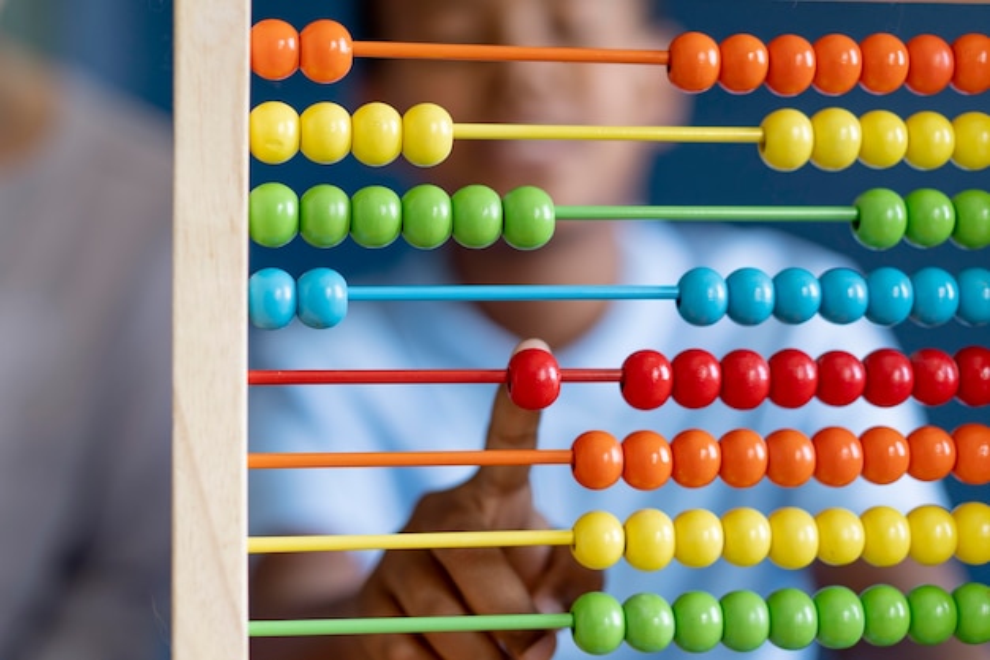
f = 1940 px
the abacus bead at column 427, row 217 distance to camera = 53 centimeters
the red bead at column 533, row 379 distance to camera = 54 centimeters
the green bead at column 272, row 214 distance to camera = 52 centimeters
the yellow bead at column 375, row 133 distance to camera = 53 centimeters
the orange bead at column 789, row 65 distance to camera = 56 centimeters
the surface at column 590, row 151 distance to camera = 68 centimeters
